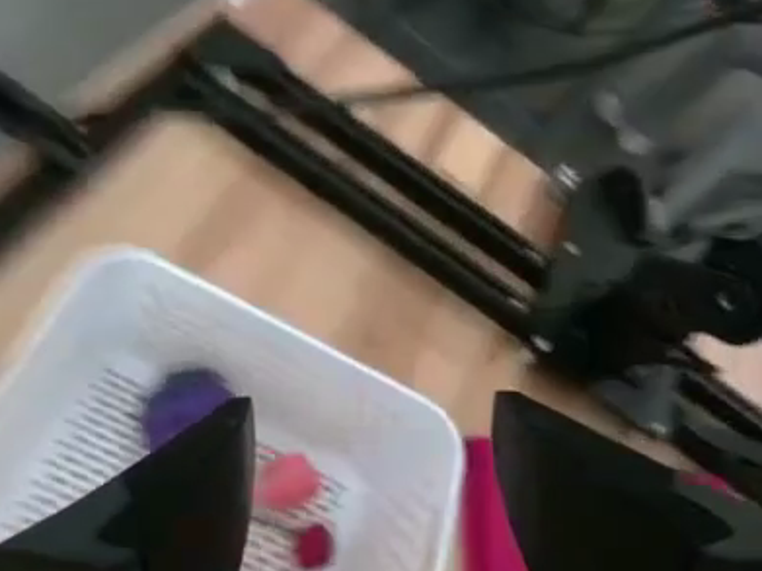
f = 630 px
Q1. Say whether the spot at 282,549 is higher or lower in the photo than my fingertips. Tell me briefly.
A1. In the photo, the spot at 282,549 appears lower than the fingertips.

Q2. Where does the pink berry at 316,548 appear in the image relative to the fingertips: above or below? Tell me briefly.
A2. In the image, the pink berry at 316,548 is below the fingertips.

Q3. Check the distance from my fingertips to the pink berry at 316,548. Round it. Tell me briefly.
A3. About 9 in.

